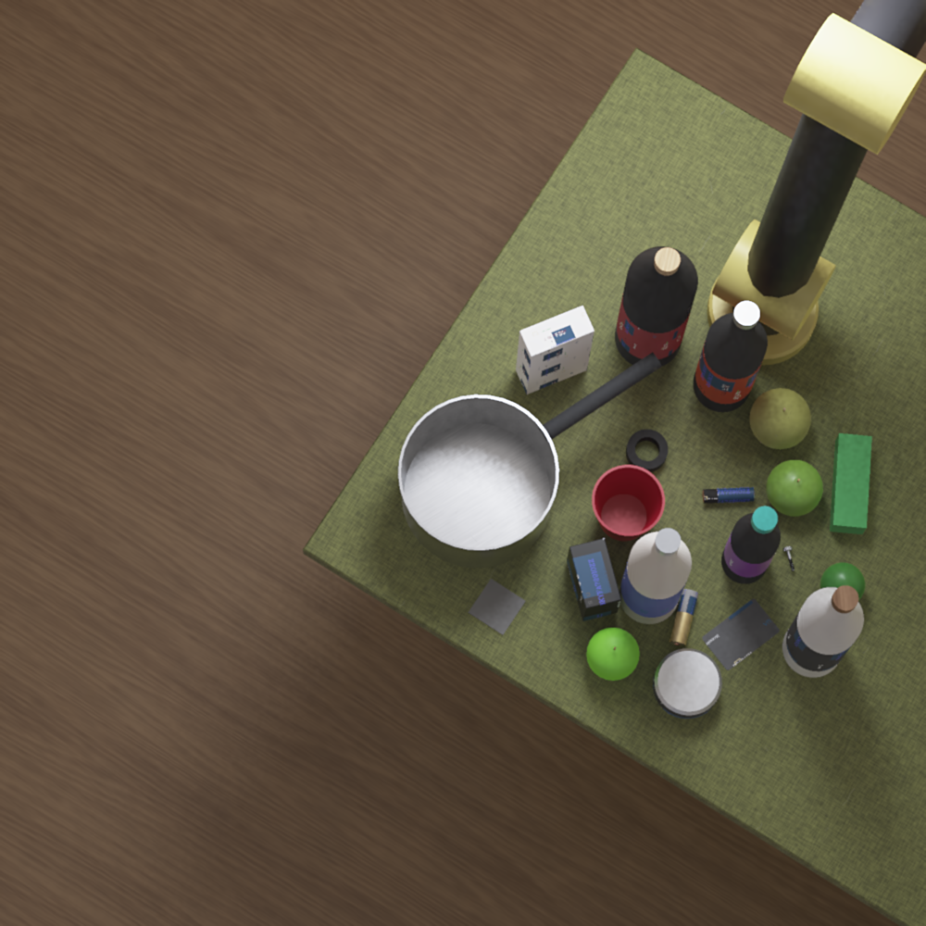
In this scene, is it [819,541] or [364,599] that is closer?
[819,541]

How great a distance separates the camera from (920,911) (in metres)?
3.55

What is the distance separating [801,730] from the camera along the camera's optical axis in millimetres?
3608

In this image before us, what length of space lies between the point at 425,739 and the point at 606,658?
72.4cm

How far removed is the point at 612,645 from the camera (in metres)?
3.57

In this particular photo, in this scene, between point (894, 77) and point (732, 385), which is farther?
point (732, 385)

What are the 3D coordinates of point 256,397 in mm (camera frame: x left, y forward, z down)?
(314, 4366, -99)

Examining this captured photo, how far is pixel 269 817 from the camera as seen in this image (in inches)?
165.45

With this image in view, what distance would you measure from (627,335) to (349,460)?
81.4cm

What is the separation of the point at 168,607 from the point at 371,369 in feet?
1.57

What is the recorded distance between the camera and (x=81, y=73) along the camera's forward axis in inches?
177.09

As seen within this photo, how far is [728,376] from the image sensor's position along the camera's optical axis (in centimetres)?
356.0

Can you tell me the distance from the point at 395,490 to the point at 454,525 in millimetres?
89

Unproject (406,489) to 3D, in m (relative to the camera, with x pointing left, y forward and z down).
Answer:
(0.072, 3.678, 0.034)

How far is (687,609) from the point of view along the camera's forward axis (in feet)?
11.89

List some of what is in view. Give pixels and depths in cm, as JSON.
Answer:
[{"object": "box", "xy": [554, 350], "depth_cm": 357.0}]

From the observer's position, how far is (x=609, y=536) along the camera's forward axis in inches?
144.30
